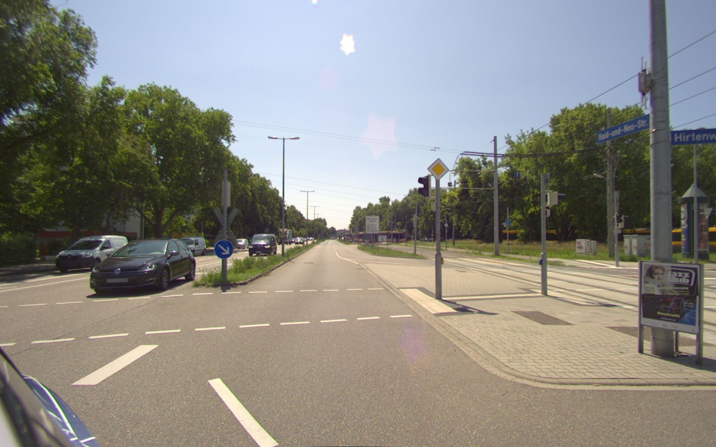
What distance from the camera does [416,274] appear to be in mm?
16100

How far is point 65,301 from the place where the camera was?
8546 millimetres

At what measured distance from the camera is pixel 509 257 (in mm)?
29928

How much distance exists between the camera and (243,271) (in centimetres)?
1358

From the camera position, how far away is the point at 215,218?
64.7 metres

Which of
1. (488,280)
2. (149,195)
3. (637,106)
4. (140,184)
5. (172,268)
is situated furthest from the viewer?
(149,195)

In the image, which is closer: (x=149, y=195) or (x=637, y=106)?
(x=637, y=106)

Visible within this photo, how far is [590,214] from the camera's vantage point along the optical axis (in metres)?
47.5

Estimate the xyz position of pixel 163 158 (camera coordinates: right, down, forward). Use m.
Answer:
(-20.48, -6.75, 40.22)

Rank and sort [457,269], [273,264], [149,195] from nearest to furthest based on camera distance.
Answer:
[273,264]
[457,269]
[149,195]

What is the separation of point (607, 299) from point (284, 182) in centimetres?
2154

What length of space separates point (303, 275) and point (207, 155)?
3252 cm

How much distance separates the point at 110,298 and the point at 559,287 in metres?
13.6

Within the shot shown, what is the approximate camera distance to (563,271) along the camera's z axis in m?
19.0

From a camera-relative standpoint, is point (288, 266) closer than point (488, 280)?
No

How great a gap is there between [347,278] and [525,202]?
44490mm

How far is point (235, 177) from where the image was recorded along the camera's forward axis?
1858 inches

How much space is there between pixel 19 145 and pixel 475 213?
1992 inches

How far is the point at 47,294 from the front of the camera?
388 inches

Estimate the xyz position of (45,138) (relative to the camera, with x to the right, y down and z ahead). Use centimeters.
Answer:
(-1816, -480, 2199)

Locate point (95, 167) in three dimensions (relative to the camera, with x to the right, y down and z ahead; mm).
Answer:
(-19941, -4142, 28847)

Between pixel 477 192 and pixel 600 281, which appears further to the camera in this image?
pixel 477 192

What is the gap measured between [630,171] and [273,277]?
156 ft
